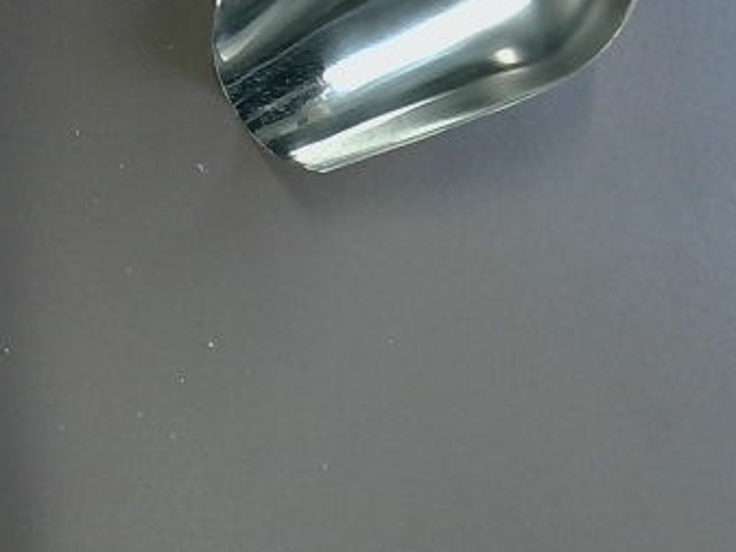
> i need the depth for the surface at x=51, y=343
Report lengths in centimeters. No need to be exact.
35 centimeters from the camera.
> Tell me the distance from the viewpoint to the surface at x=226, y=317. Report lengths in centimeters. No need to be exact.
I'd say 36 centimeters.
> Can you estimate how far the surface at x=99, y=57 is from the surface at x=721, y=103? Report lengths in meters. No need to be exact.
About 0.23 meters apart.
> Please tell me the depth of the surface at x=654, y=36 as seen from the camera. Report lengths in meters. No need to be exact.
The depth is 0.37 meters.
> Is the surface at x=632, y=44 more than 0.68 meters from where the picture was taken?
no
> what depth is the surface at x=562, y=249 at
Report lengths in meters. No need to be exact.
That's 0.37 meters.
